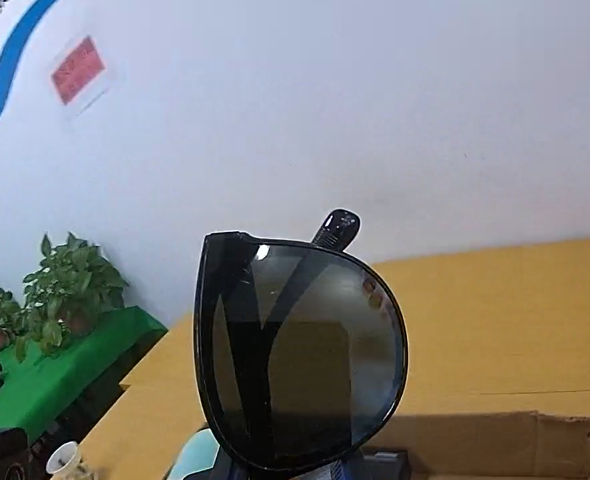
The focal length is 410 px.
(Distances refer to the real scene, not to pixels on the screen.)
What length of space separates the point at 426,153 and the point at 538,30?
0.324 meters

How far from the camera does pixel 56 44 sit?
0.942m

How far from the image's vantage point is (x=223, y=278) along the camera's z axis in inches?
4.12

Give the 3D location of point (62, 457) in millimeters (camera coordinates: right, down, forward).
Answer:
(-397, 343, 532)

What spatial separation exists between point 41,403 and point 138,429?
578mm

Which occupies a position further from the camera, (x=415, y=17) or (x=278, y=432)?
(x=415, y=17)

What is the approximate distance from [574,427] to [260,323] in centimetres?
32.2

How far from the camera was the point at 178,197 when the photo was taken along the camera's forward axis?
1.024 m

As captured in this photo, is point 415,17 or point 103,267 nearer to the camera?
point 415,17

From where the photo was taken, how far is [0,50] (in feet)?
3.401

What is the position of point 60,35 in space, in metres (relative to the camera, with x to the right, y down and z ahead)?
(-0.639, -0.623, 0.921)

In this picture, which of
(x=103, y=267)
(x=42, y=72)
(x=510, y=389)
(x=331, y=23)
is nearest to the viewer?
(x=510, y=389)

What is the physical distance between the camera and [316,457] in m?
0.096

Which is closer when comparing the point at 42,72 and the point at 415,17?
the point at 415,17

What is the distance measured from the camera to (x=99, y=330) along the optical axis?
1248 millimetres

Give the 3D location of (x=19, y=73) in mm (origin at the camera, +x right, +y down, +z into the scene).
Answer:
(-881, -611, 1052)

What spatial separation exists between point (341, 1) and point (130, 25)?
509 millimetres

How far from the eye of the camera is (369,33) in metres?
0.665

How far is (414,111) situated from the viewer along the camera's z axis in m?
0.700

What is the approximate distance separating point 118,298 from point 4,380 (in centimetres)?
68.0

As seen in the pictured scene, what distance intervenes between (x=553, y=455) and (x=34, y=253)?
1808 millimetres

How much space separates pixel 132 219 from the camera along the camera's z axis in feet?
3.714

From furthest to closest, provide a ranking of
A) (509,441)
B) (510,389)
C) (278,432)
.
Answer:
(510,389) → (509,441) → (278,432)
